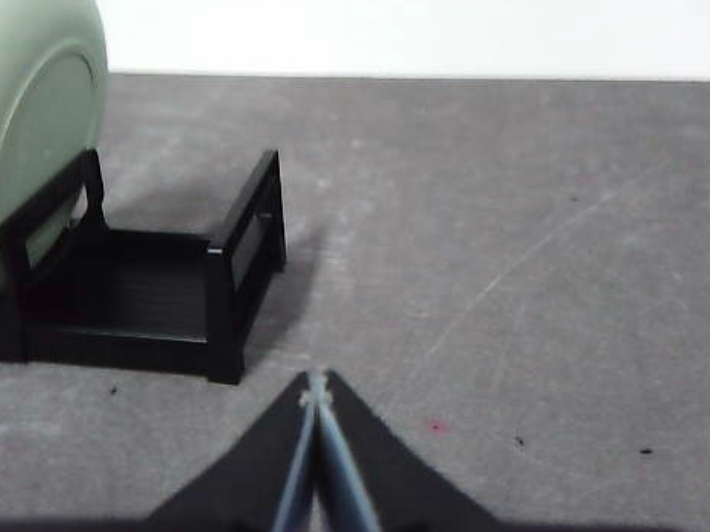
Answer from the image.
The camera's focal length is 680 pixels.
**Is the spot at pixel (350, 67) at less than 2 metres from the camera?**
Yes

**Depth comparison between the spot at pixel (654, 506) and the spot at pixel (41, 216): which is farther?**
The spot at pixel (41, 216) lies farther out.

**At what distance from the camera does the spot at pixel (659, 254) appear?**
Maybe 0.445 metres.

